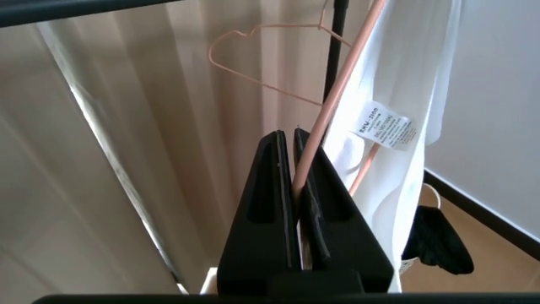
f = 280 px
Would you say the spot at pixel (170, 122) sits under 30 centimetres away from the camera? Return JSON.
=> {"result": false}
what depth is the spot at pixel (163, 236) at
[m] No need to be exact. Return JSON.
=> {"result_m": 0.84}
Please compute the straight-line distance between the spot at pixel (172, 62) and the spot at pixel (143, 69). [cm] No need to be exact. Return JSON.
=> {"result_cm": 6}
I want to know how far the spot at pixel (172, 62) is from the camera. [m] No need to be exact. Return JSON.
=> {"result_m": 0.56}
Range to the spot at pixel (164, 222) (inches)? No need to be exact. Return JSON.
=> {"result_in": 32}
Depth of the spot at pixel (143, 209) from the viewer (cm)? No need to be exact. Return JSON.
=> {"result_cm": 73}
